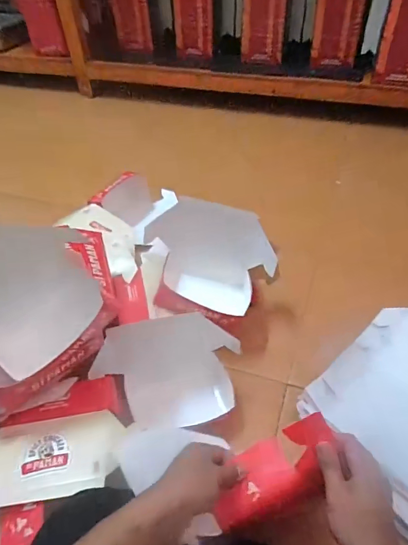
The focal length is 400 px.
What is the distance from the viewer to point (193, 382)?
0.785 m

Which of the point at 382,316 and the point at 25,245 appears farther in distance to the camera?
the point at 382,316

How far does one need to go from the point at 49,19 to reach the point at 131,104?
634mm

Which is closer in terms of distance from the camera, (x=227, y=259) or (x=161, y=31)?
(x=227, y=259)

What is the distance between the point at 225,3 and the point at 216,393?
1805 mm

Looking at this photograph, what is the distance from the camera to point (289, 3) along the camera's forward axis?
172.5 centimetres

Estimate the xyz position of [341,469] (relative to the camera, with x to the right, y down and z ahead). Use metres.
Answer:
(0.154, 0.220, 0.457)

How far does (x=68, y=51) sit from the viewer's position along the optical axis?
199.8cm

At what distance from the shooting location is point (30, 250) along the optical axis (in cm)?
61.5

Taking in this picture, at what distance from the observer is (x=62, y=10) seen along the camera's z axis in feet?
6.007

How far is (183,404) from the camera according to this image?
780mm

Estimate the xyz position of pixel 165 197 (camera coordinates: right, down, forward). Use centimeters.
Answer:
(-12.4, -24.4, 131.5)

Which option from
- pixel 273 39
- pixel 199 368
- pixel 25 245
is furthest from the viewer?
pixel 273 39

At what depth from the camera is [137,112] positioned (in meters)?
1.784

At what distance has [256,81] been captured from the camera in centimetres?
175.1

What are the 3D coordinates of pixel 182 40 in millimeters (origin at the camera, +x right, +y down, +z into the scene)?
(-102, -1129, 1939)

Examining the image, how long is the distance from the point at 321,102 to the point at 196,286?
1.275 metres

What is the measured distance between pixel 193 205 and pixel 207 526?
0.599 metres

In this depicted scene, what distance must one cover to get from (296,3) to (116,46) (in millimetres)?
871

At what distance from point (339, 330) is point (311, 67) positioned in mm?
1185

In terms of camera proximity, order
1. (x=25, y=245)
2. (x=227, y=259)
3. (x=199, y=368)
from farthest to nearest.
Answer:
(x=227, y=259)
(x=199, y=368)
(x=25, y=245)

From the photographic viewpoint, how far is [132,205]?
3.983 feet
